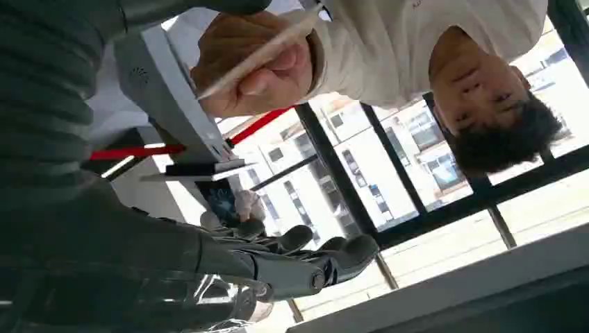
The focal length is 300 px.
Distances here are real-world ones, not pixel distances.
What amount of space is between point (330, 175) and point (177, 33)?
2142 mm

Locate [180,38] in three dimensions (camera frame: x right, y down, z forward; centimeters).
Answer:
(-80.4, -91.5, 209.5)

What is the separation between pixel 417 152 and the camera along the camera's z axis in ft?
10.343

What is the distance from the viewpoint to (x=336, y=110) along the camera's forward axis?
3.420 metres

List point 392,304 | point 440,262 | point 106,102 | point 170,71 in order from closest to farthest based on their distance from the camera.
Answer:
1. point 170,71
2. point 392,304
3. point 106,102
4. point 440,262

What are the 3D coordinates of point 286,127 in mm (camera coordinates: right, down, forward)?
(-105, -514, 3736)

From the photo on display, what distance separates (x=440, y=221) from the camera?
3140mm

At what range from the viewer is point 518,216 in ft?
9.706

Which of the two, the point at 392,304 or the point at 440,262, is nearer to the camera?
the point at 392,304

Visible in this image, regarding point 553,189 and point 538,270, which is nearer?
point 538,270

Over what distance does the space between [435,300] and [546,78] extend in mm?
2229

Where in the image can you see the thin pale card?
(260, 50)

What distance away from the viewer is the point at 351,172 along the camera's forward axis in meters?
3.402

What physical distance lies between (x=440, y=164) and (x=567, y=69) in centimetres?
127.6

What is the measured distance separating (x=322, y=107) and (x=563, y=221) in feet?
8.657

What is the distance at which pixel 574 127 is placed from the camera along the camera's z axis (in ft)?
8.438

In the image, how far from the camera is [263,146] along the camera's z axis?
386.1 centimetres

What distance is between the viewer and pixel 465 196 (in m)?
3.047
